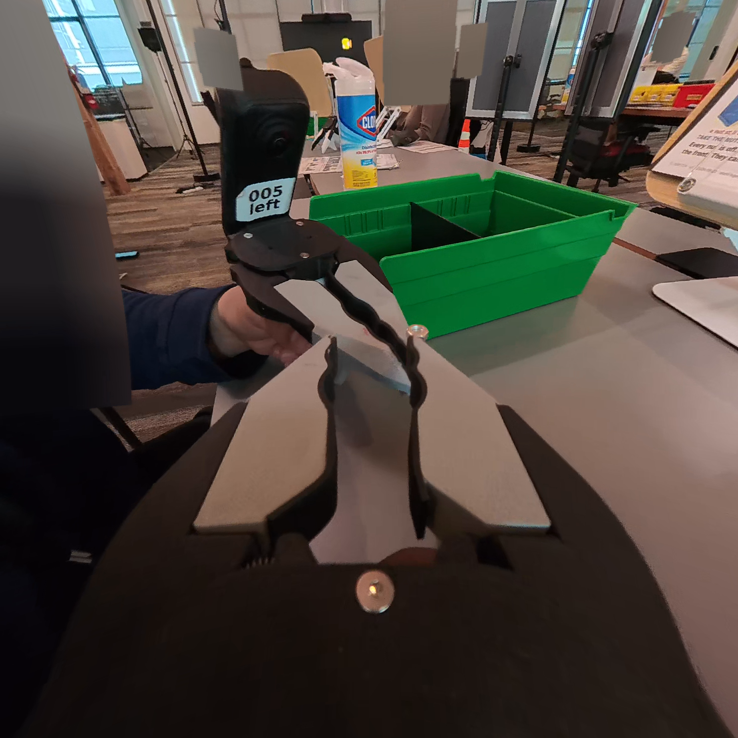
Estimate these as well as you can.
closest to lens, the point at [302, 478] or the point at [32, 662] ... The point at [302, 478]
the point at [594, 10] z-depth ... 85 cm
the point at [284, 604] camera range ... 5 cm
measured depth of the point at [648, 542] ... 18 cm
